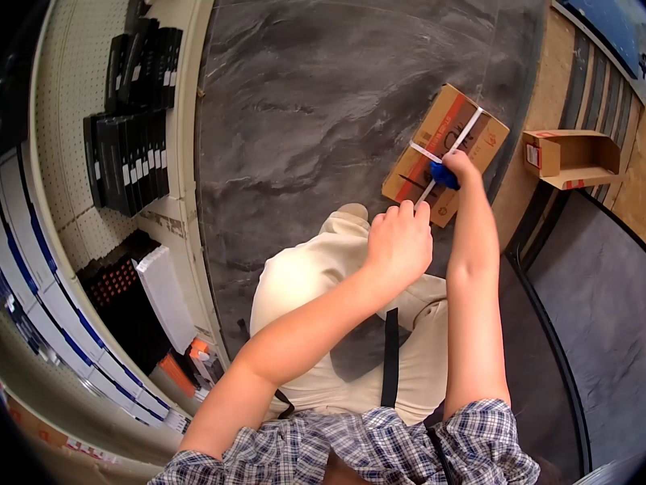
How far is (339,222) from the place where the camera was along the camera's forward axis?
0.70m

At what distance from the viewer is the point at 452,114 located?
0.47 m

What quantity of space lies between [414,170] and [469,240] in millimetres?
299

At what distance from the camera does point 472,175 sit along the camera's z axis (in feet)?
1.27

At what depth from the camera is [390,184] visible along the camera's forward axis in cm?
61.2

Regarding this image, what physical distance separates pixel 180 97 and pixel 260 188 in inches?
15.65

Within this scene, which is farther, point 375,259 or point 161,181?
point 161,181

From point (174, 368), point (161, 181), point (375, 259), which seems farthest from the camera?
point (174, 368)

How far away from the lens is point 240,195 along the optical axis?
790 mm

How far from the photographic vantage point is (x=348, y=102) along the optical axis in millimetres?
571

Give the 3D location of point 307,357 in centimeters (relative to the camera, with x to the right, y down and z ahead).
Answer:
(-2.0, 13.9, 27.7)

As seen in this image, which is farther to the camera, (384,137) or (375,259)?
(384,137)

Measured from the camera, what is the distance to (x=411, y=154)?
547 mm

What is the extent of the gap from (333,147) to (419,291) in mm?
440

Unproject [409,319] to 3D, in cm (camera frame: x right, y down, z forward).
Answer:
(20.5, 18.8, 55.1)

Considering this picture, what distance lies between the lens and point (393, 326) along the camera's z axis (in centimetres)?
53.6

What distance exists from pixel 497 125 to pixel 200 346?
1.64 m

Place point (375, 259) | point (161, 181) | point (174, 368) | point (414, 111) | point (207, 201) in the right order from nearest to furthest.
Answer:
point (375, 259)
point (414, 111)
point (161, 181)
point (207, 201)
point (174, 368)

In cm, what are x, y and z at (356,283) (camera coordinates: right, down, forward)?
(3.8, 4.6, 27.4)

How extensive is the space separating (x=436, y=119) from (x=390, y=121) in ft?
0.43

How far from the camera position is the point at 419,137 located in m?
0.53

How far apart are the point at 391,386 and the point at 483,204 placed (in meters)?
0.39
